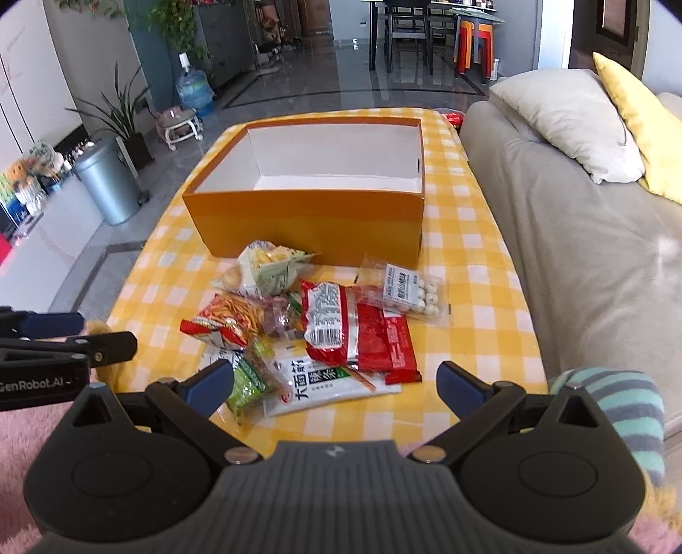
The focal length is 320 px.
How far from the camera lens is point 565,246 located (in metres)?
0.441

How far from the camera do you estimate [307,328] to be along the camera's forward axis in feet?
0.998

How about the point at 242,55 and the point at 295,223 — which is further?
the point at 242,55

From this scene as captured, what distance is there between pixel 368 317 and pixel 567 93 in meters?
0.757

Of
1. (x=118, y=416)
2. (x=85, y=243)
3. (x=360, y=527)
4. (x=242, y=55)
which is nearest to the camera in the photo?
(x=360, y=527)

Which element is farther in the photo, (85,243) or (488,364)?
(85,243)

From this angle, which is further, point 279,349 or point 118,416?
point 279,349

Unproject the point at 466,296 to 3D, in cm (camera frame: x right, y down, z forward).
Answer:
(15.1, 1.0, 35.4)

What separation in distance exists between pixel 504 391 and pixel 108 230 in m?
1.721

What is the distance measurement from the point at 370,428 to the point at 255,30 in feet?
15.539

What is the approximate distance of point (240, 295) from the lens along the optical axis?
35.3cm

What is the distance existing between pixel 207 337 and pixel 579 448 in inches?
12.73

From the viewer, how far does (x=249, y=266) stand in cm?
35.0

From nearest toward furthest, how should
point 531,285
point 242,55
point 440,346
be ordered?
point 440,346, point 531,285, point 242,55

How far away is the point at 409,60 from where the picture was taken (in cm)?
268.1

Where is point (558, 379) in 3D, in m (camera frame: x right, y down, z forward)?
(0.236, 0.097, 0.271)

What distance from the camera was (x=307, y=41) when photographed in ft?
13.286

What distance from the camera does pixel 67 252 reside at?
1122mm

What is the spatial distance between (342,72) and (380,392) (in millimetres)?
3074

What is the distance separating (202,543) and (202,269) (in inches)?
17.30

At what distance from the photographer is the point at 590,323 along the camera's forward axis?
35.7cm

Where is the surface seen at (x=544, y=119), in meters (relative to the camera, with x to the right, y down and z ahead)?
(0.481, -0.391, 0.547)

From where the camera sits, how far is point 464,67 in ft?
6.827
